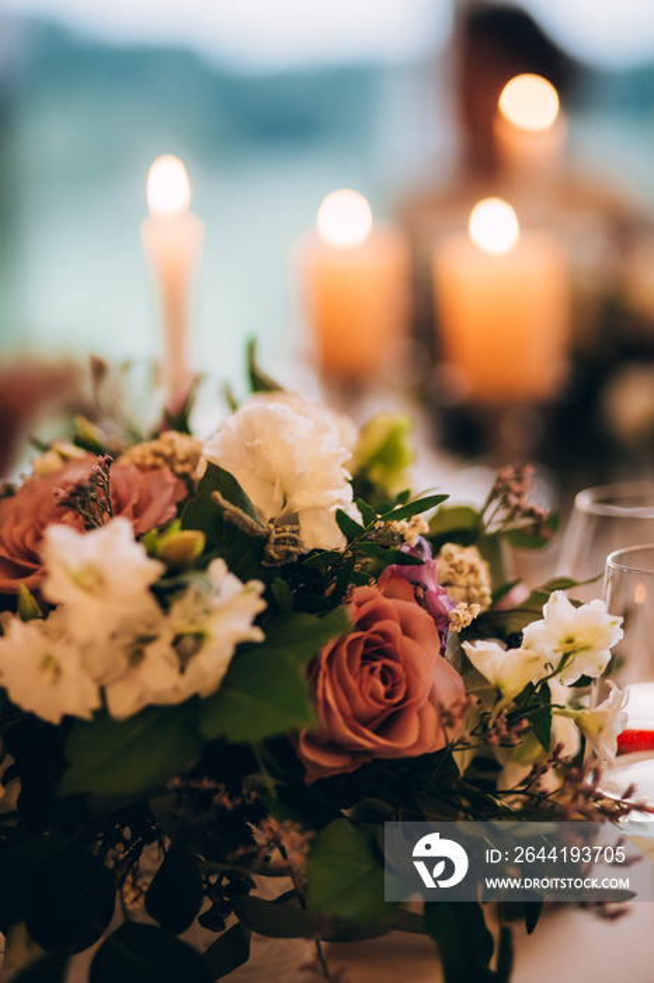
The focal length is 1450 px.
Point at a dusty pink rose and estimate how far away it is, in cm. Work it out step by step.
Location: (381, 688)
Opposite edges: (312, 781), (420, 607)
Size in the image = √((420 - 312)² + (781 - 607)²) = 205 px
Physical size ≈ 6.6 cm
Distance from the camera = focal length × physical size / size in the image = 1450 × 6.6 / 205 = 46.7 cm
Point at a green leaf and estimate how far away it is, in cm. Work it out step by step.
Location: (317, 924)
Opposite edges: (235, 913), (424, 930)
Size in the image = √((424 - 235)² + (930 - 913)²) = 190 px
Physical size ≈ 6.4 cm
Distance from the camera = focal length × physical size / size in the image = 1450 × 6.4 / 190 = 48.8 cm
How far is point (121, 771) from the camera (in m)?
0.436
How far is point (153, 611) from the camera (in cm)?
42.9
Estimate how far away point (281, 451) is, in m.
0.489
